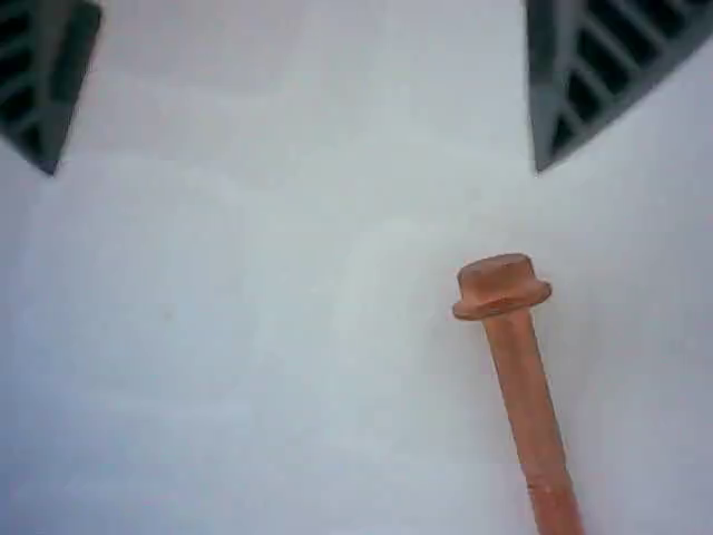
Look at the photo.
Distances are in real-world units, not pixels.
Measure how far pixel column 212, row 19 and pixel column 377, row 134 are from each other. Tell me briefly. -> 3.6 inches
distance camera pixel column 217, row 153
Answer in a sentence. -> It's roughly 9.0 inches from the lens.
What distance separates pixel column 469, row 399 from the camera? Answer in a sentence. -> It's 8.9 inches away.
depth of pixel column 492, row 147
Tell me briefly. -> Around 9.2 inches.
Are the camera and pixel column 212, row 19 separated by more than 5.1 inches? -> yes
what depth is pixel column 107, row 498 at
Tell me briefly. -> Roughly 8.6 inches from the viewpoint.
What is the depth value of pixel column 417, row 347? Tell me briefly. -> Somewhere near 9.0 inches.
